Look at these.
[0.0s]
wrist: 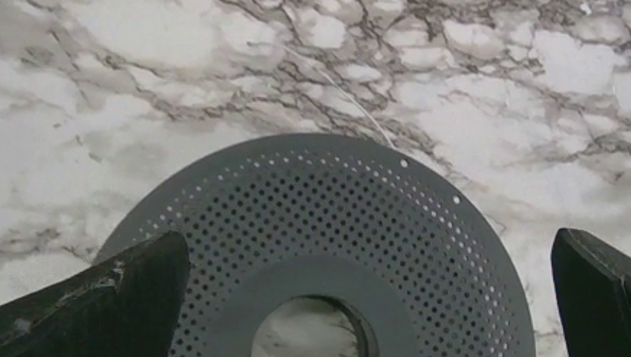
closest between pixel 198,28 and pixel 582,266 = Pixel 582,266.
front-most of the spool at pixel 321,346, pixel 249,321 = Pixel 249,321.
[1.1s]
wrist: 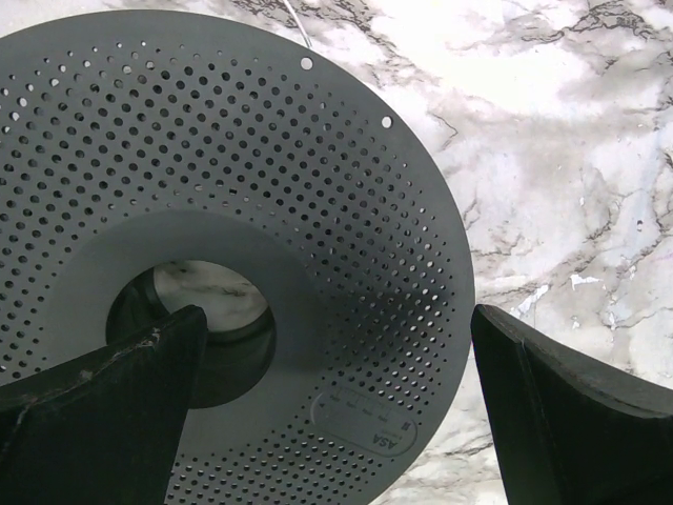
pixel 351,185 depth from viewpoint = 147 mm.
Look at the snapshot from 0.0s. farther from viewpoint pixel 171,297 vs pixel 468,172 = Pixel 468,172.
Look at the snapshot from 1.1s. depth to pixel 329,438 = 172 mm.
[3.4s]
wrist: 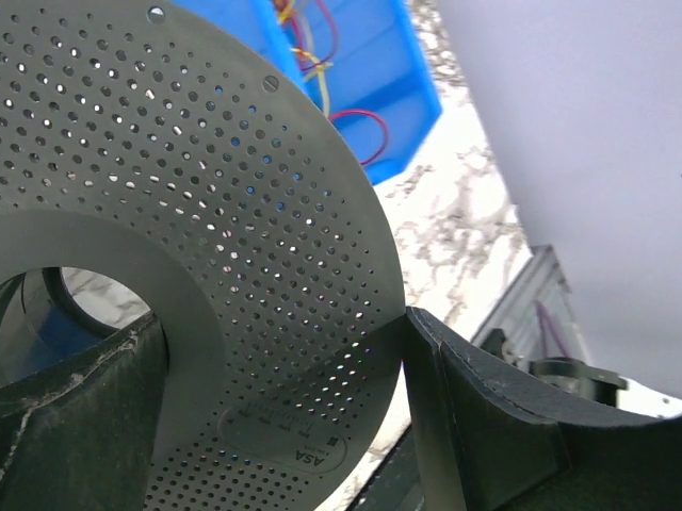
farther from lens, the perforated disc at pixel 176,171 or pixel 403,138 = Pixel 403,138.
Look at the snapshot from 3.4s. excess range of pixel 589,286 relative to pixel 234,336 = 607 mm.
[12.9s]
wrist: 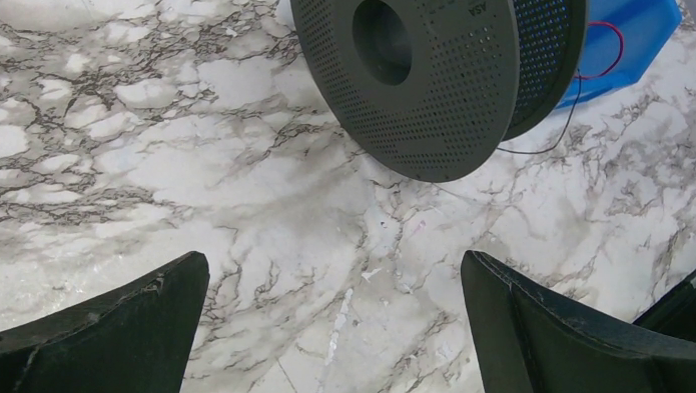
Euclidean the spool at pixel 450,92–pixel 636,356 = 206 mm.
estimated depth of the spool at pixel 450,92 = 247 mm.
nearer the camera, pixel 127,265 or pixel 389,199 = Pixel 127,265.
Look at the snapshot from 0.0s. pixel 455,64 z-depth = 371 mm.
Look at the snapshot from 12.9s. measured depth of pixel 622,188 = 483 mm.
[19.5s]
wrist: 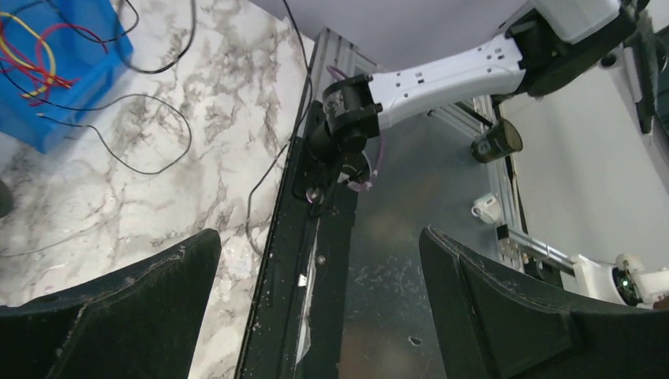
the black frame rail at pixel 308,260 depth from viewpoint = 479 mm.
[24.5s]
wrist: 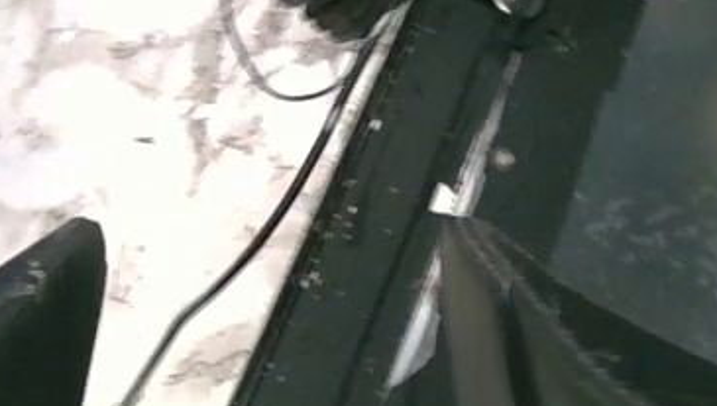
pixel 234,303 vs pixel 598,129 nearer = Pixel 234,303.
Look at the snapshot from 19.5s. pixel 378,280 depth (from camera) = 531 mm.
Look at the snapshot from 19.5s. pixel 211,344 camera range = 371 mm.
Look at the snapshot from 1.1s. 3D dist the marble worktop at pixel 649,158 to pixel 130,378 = 256 mm.
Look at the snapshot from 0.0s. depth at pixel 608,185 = 363 mm.
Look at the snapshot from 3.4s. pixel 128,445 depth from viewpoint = 102 mm.
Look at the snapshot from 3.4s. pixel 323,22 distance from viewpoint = 404 mm.
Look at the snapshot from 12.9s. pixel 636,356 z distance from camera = 59 mm.
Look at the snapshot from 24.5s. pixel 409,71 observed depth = 468 mm.
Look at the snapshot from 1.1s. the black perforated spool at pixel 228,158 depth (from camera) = 140 mm.
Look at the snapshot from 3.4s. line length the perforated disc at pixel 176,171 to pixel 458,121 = 562 mm.
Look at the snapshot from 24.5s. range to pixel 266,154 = 438 mm.
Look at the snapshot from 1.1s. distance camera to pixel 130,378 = 101 mm.
